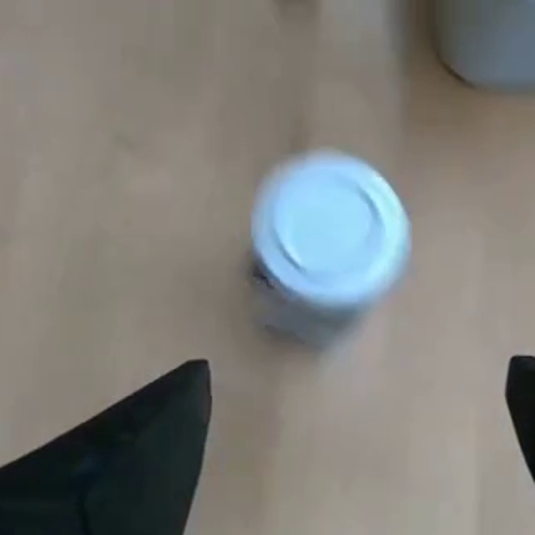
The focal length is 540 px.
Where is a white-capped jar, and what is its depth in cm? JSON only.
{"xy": [330, 222], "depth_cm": 15.5}
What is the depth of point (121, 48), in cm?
28.2
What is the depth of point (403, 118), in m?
0.284
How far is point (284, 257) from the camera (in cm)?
15.3
